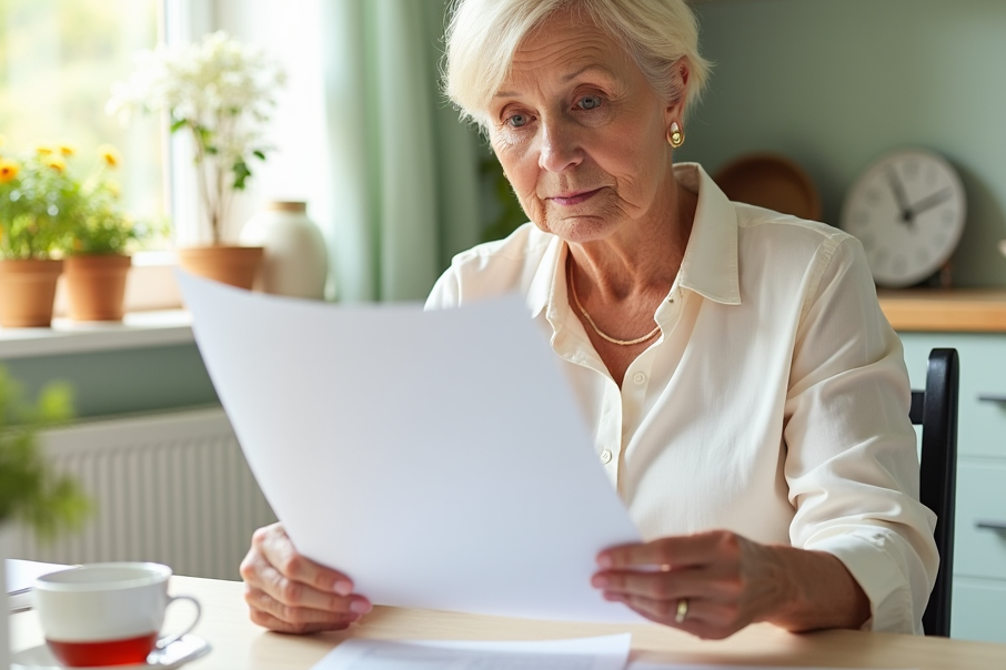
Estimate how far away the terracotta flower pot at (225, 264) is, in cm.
285.4
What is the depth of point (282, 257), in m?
2.95
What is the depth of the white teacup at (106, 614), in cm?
94.9
